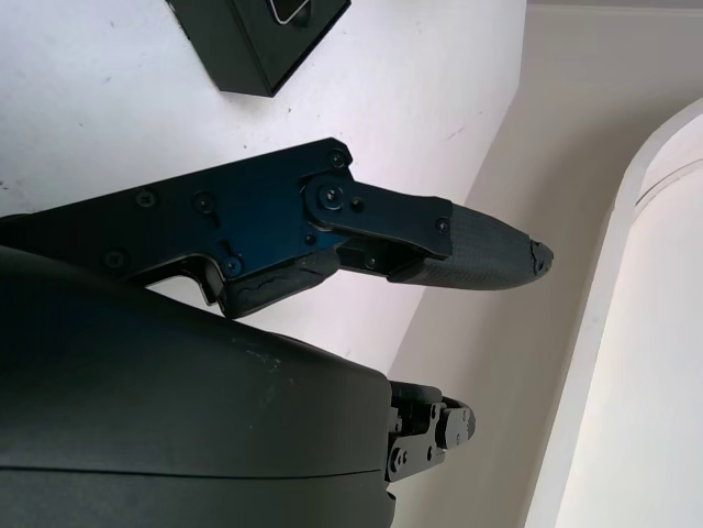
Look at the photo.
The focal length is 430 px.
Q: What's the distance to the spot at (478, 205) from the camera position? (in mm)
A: Around 942 millimeters.
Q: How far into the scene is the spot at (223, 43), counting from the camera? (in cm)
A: The spot at (223, 43) sits about 19.6 centimeters away.
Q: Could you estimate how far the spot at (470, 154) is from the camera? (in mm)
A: 742 millimeters or so.
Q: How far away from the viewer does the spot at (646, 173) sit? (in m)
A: Its depth is about 0.778 meters.
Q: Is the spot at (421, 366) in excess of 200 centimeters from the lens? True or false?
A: false
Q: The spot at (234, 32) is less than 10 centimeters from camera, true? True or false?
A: false
